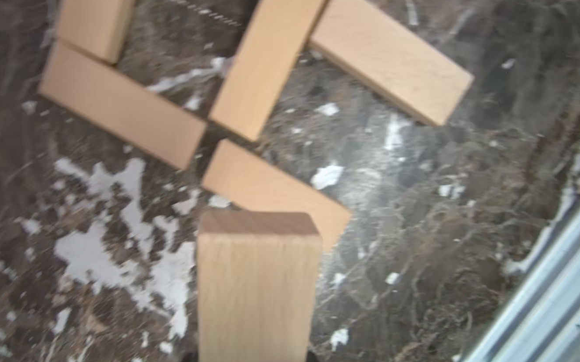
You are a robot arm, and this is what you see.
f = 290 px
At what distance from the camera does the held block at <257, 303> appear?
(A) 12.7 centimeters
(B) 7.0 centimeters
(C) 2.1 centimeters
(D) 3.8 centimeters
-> B
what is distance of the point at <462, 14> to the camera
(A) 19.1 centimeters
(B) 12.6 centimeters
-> A
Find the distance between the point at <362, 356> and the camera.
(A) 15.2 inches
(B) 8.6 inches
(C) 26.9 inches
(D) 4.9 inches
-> B
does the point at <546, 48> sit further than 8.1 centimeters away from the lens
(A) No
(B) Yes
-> B
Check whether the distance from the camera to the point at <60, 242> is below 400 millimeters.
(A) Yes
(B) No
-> A
